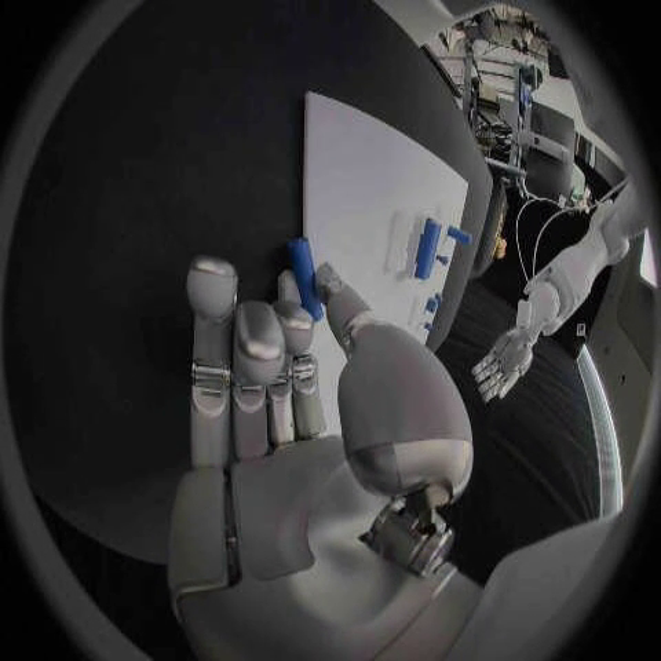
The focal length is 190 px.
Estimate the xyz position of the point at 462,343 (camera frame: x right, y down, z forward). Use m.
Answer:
(1.096, 0.092, 1.232)

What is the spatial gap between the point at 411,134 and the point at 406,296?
0.18m

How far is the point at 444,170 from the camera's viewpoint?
0.648 feet

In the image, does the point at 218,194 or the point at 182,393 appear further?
the point at 182,393

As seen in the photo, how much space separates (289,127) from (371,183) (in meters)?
0.08

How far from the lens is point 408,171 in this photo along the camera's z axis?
6.19 inches

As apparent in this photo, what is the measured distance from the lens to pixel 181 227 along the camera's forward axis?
0.08 meters

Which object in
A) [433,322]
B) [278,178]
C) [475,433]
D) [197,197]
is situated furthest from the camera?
[475,433]

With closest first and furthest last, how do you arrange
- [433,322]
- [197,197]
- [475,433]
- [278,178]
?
[197,197] < [278,178] < [433,322] < [475,433]

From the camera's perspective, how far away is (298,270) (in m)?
0.12

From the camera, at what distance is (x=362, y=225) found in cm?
15.3

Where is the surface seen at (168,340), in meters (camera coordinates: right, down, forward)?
(-0.107, 0.006, 0.099)

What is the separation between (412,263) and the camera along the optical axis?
23.4 cm

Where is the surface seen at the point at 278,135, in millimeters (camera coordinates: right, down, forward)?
(-28, -95, 86)

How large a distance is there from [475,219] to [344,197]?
54.1 centimetres

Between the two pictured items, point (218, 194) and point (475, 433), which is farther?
point (475, 433)

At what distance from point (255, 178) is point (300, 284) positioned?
0.07m

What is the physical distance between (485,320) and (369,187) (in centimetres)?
213.7

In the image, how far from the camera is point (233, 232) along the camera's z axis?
0.10 meters

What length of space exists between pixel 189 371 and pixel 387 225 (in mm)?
209

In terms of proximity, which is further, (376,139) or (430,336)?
(430,336)

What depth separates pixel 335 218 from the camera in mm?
134

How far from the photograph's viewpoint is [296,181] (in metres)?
0.11
